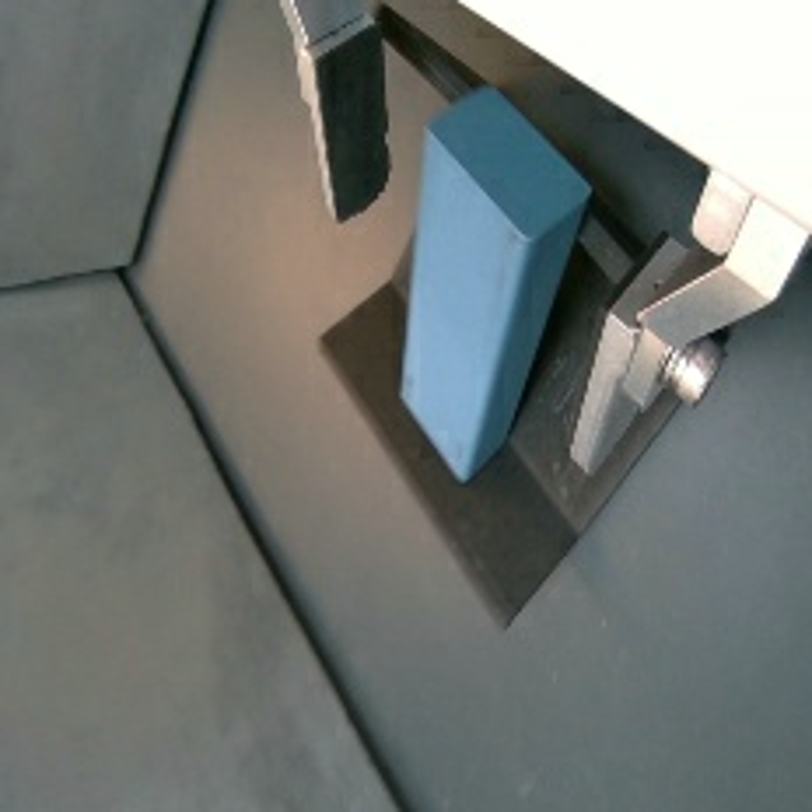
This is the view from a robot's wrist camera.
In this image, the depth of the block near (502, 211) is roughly 5 inches.
